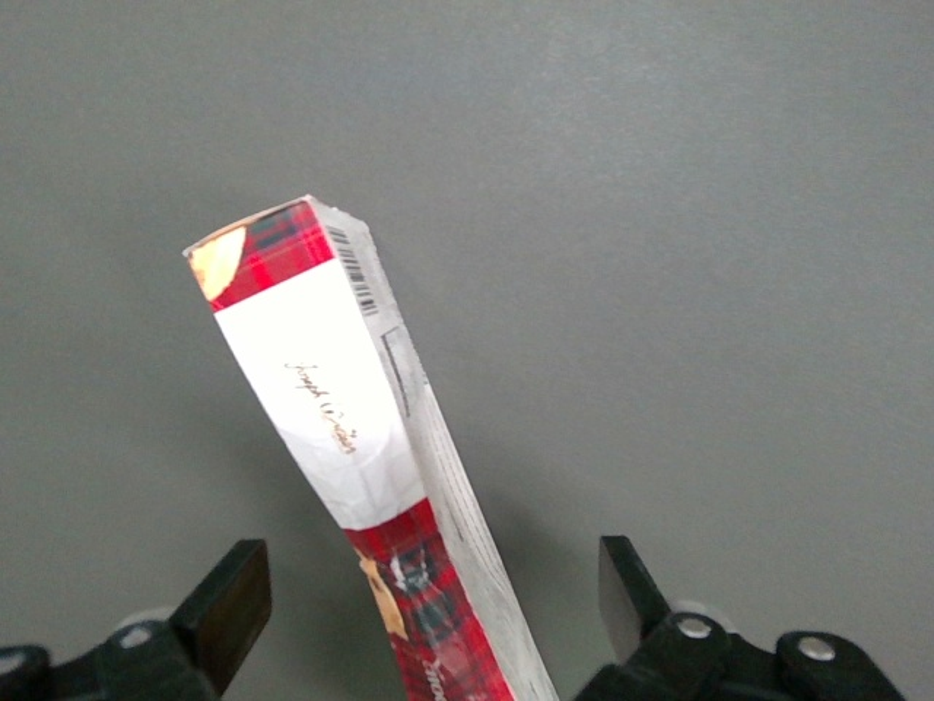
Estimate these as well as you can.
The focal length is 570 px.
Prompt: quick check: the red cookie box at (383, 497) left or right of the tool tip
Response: left

